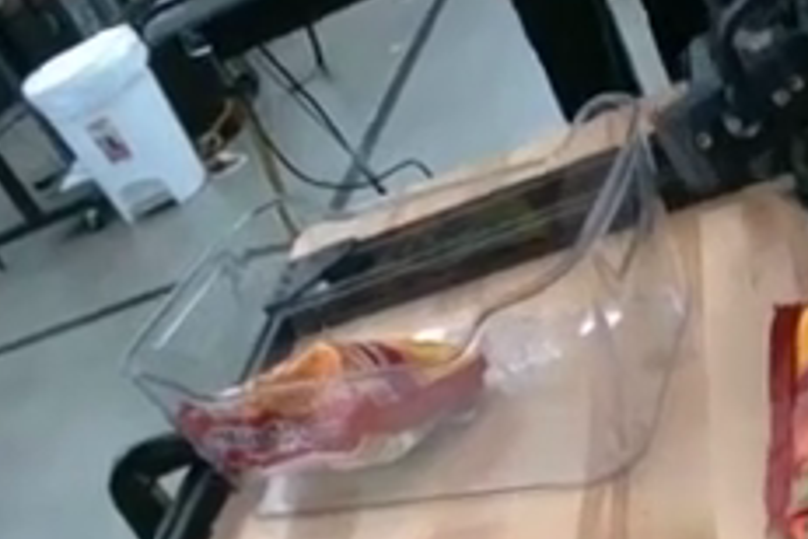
- I'm wondering whether the white bin is less wide than 0.2 m. Answer yes or no.
- No
- Actual length of the white bin, please.
- About 0.62 m
- How far away from the viewer does the white bin sit?
- About 4.07 m
